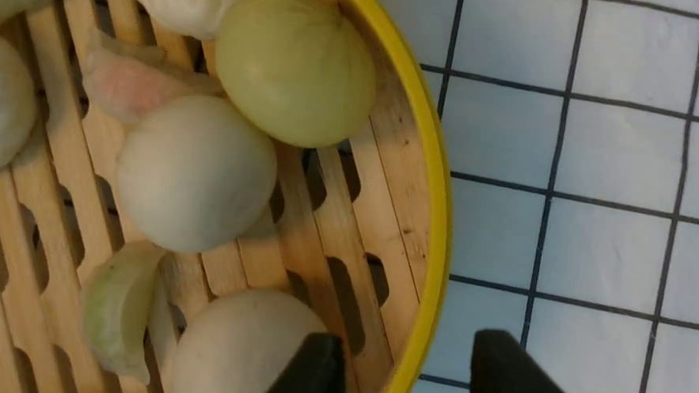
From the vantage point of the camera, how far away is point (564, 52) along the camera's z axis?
278 millimetres

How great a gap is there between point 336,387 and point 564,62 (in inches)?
8.30

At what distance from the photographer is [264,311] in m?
0.221

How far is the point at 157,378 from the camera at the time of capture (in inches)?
9.99

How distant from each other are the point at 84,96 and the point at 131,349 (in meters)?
0.094

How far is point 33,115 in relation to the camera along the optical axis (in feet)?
0.843

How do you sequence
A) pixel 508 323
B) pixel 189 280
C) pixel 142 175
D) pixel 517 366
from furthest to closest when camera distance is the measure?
pixel 508 323, pixel 189 280, pixel 142 175, pixel 517 366

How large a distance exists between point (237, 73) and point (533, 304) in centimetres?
14.3

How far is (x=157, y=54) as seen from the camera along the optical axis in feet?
0.840

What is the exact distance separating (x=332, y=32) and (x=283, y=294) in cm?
8.4

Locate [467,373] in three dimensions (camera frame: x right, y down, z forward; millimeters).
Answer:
(45, 68, 275)

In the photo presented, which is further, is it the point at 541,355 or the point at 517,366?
the point at 541,355

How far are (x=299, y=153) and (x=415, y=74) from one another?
0.056 metres

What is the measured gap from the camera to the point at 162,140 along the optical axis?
21.5cm

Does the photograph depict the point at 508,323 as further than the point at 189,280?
Yes

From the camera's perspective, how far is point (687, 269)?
27.2 centimetres

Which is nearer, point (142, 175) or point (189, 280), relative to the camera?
point (142, 175)

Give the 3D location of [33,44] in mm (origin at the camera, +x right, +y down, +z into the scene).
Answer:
(-113, -55, 265)

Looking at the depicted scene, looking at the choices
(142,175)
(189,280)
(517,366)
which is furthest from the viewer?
(189,280)

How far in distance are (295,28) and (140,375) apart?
12.7 centimetres

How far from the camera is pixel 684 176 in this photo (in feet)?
0.896

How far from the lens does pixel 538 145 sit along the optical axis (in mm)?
276

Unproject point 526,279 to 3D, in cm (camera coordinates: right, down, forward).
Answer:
(6.9, 3.2, 27.5)
